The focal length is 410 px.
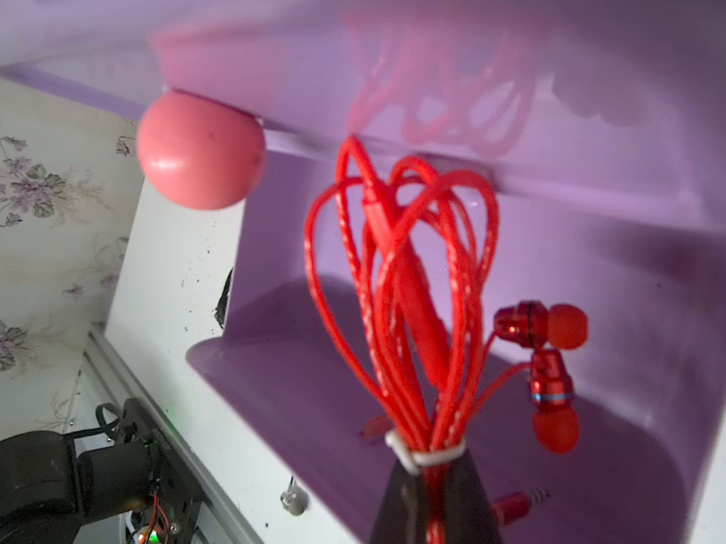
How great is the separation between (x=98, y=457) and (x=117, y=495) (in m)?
0.040

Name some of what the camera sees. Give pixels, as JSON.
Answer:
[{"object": "tray floor", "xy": [662, 375]}]

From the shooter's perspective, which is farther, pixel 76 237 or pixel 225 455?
pixel 76 237

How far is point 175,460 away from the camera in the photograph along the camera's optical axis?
18.89 inches

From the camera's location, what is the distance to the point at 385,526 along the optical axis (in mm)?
75

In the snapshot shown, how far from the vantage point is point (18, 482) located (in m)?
0.409

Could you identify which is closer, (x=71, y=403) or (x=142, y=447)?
(x=142, y=447)

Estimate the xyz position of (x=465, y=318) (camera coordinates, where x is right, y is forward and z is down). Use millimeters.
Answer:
(21, 81, 8)

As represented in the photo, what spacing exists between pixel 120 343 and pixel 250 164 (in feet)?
2.112

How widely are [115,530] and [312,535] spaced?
14.32 inches

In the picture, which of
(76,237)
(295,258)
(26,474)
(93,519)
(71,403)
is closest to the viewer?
(295,258)

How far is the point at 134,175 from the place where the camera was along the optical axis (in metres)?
0.712

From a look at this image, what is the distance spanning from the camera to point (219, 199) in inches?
3.44

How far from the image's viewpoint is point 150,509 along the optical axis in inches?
19.38

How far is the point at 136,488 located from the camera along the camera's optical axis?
481 millimetres

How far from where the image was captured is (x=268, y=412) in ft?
0.565

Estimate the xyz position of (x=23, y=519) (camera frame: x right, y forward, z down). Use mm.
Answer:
(-273, 408, 186)

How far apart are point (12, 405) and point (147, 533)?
365 mm
